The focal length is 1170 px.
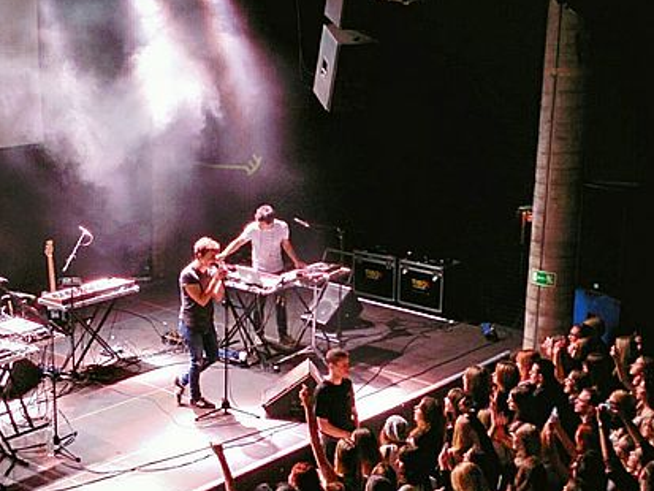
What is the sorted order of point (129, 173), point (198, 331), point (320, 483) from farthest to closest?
point (129, 173), point (198, 331), point (320, 483)

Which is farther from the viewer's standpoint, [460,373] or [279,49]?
[279,49]

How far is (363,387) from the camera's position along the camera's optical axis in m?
10.0

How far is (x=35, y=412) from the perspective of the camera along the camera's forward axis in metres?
9.17

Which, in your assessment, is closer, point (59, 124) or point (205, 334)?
point (205, 334)

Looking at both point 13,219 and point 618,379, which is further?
point 13,219

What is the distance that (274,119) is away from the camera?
13.5m

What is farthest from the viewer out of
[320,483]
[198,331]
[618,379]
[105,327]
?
[105,327]

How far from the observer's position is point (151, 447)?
8551 mm

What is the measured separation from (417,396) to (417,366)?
968mm

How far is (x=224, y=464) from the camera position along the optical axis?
6.03 metres

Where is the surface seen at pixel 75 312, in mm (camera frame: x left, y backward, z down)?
(2235, -10341, 597)

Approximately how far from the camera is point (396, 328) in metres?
11.9

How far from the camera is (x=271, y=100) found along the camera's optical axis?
13.5 metres

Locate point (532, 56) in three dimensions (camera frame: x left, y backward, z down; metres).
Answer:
(-2.04, -11.88, -1.87)

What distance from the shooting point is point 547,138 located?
10.2 metres

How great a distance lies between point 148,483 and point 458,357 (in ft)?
13.3

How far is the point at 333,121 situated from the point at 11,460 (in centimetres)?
619

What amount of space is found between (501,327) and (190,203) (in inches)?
166

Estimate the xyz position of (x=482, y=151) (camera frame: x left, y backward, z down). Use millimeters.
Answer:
(-1617, -12371, -975)

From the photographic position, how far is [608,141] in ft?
36.2

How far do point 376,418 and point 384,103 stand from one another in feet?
15.3

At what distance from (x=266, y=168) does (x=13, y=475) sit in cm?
637
